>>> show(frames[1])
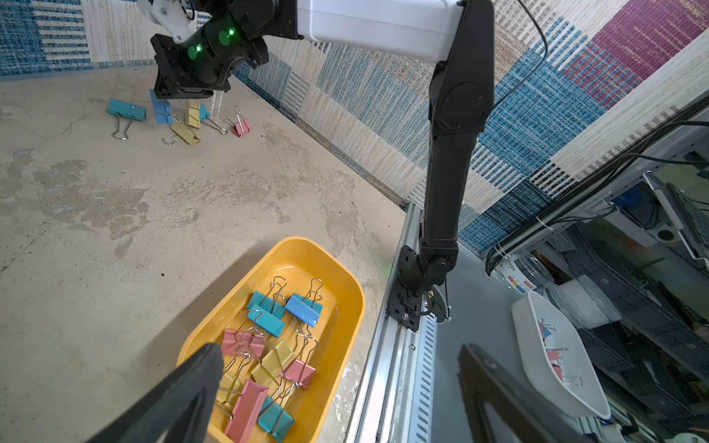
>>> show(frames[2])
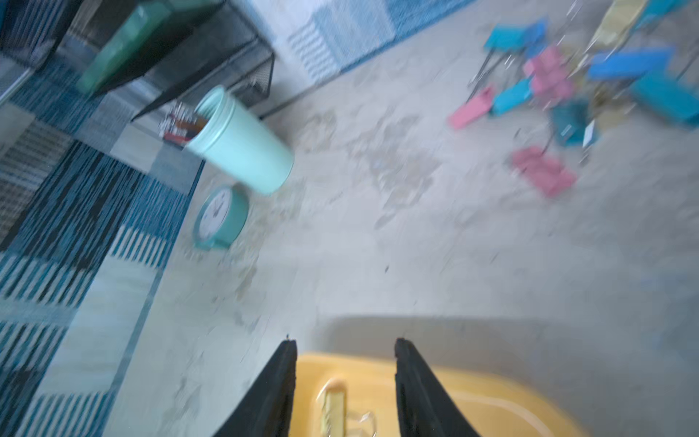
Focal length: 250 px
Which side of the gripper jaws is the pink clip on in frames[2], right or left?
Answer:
right
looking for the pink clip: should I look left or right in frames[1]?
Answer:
left
